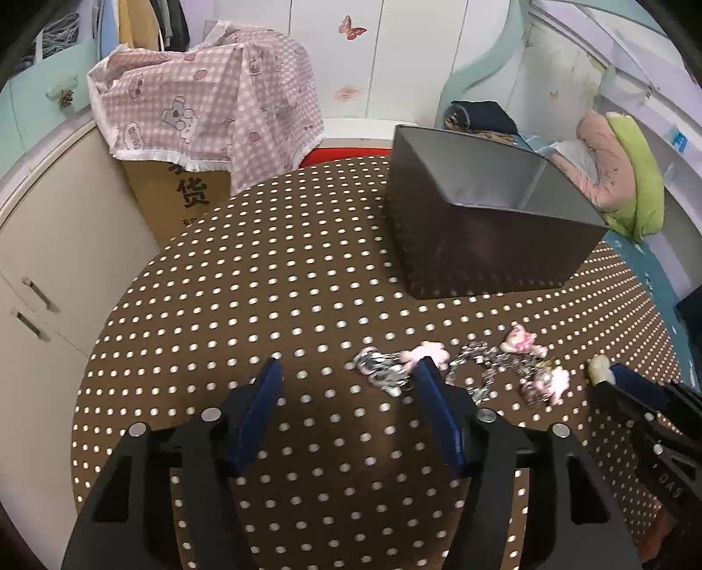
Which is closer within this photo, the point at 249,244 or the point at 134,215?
the point at 249,244

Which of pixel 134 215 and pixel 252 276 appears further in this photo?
pixel 134 215

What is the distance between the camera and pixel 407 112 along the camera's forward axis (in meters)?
1.181

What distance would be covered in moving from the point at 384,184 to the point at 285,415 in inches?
7.86

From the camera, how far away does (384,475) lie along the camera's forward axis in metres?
0.100

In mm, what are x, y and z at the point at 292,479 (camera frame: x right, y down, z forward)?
(-26, 80, 96)

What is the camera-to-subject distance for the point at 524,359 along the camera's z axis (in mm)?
135

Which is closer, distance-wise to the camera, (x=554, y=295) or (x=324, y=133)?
(x=554, y=295)

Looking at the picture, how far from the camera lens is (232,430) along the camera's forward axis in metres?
0.067

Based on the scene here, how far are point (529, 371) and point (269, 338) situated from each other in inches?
5.81

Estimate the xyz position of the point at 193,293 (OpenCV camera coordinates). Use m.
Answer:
(-0.098, 0.000, 0.147)

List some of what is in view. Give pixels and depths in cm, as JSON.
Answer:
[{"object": "pink checked cloth", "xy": [205, 96], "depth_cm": 40.9}]

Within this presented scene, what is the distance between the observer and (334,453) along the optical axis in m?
0.105

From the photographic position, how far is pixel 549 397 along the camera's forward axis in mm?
119

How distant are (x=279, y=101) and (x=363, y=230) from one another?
0.703 m

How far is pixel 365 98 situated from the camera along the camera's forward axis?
1100 mm

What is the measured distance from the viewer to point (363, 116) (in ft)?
3.882
